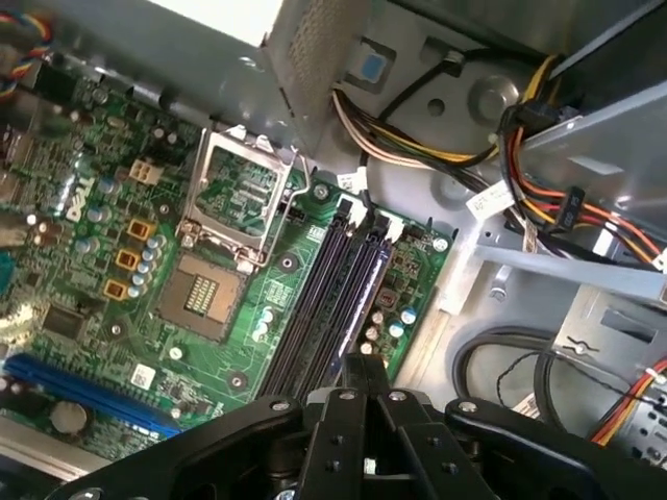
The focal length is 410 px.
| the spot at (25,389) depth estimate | 230 millimeters |
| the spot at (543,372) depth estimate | 218 millimeters |
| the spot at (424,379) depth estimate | 248 millimeters |
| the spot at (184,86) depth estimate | 174 millimeters |
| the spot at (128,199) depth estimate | 227 millimeters |
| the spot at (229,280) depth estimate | 228 millimeters |
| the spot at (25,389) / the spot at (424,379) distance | 230 millimeters |
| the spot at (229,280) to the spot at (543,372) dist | 176 millimeters |
